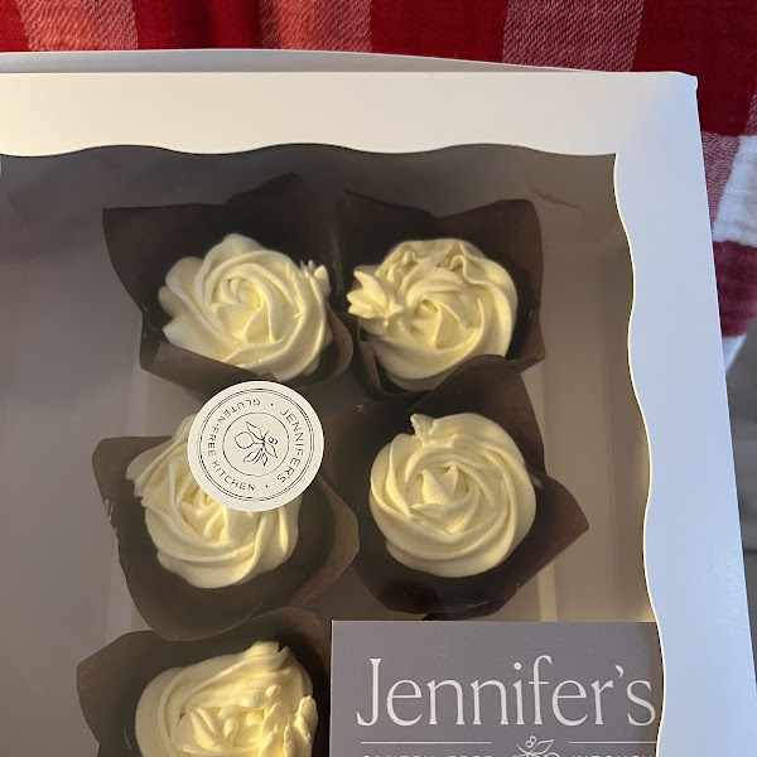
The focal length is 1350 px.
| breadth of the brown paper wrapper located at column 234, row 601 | 0.074 meters |
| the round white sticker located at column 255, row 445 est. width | 0.045 meters |
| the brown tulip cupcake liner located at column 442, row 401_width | 0.077 meters |
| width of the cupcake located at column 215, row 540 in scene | 0.080 meters |
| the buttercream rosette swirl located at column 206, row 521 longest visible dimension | 0.059 meters |
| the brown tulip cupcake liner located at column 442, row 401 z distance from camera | 0.470 meters |
